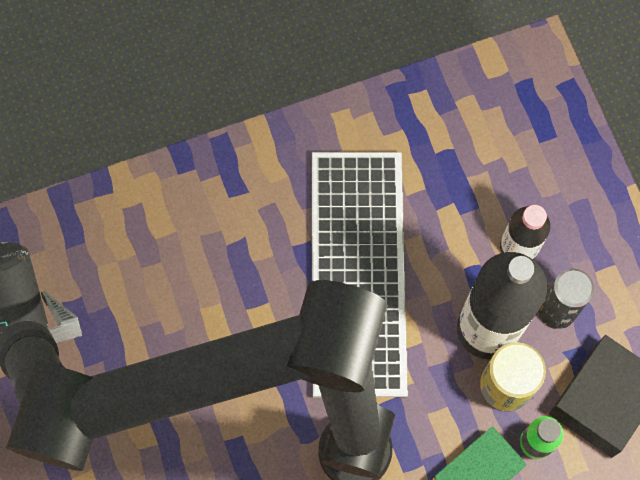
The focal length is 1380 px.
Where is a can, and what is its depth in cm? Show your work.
Location: (512, 376)
Opposite edges: (490, 360), (534, 393)
Span in pixels = √((534 - 490)² + (393 - 360)²) = 55 px
Physical span ≈ 7.3 cm
Distance from the camera = focal length · physical span / span in pixels = 1380 · 7.3 / 55 = 183.2 cm
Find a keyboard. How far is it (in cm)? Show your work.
Location: (364, 245)
Opposite edges: (312, 275), (403, 273)
Span in pixels = √((403 - 312)² + (275 - 273)²) = 91 px
Physical span ≈ 12.9 cm
Distance from the camera = focal length · physical span / span in pixels = 1380 · 12.9 / 91 = 195.6 cm
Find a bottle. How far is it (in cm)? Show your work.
Location: (541, 437)
Opposite edges: (529, 425), (553, 450)
Span in pixels = √((553 - 529)² + (450 - 425)²) = 35 px
Physical span ≈ 4.5 cm
Distance from the camera = focal length · physical span / span in pixels = 1380 · 4.5 / 35 = 177.4 cm
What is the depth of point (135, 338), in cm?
193.6
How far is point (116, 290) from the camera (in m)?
1.96
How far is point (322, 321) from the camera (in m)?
1.24
